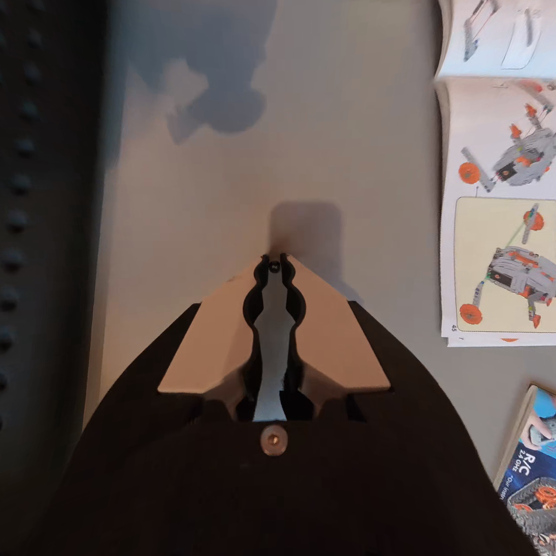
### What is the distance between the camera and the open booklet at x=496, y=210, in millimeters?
About 156 mm from the camera.

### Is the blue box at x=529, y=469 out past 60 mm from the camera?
yes

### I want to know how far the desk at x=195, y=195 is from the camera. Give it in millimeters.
157 mm.

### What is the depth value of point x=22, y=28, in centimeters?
Point x=22, y=28 sits about 13.8 cm away.

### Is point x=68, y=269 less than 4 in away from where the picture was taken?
no

